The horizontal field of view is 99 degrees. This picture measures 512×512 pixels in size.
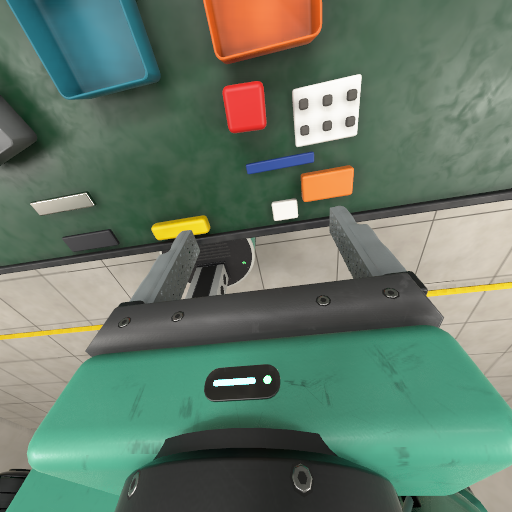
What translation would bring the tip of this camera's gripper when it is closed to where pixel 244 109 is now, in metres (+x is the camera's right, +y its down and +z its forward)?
(-0.019, -0.181, 0.133)

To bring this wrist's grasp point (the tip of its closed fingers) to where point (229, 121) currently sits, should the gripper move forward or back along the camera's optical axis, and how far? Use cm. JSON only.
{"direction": "forward", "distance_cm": 14.3}

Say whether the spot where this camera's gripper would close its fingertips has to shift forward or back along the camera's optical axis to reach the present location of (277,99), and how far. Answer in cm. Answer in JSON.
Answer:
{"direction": "forward", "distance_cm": 17.1}

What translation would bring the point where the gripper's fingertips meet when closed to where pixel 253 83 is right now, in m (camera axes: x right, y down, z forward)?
(-0.006, -0.205, 0.119)

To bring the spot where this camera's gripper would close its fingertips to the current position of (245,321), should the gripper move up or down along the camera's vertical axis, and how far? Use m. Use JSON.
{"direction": "down", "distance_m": 0.040}

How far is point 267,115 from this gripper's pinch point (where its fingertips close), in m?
0.276

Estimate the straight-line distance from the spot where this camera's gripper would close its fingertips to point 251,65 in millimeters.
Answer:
294

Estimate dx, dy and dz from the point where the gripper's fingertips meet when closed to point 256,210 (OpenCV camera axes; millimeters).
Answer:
(-2, -74, 282)

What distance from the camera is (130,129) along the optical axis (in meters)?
0.364

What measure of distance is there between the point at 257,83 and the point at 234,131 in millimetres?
64

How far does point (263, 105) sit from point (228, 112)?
0.049 meters

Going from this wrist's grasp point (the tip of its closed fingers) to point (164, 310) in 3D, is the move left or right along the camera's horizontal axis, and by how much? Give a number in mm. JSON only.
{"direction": "left", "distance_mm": 37}

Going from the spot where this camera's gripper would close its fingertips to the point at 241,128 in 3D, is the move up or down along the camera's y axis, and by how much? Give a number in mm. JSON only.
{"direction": "up", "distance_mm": 163}

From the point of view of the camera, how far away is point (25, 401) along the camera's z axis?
348.2 centimetres

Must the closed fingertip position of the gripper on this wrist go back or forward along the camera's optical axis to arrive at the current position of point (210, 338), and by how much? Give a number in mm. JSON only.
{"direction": "back", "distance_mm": 96}

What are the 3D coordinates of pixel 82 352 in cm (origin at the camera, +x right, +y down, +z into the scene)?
(-202.1, 112.4, 253.6)

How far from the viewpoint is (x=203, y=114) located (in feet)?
1.144

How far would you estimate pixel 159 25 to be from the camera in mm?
290

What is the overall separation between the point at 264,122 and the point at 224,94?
6.2 cm

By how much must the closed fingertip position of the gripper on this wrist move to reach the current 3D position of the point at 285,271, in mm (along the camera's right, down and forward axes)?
(230, 142, 1561)
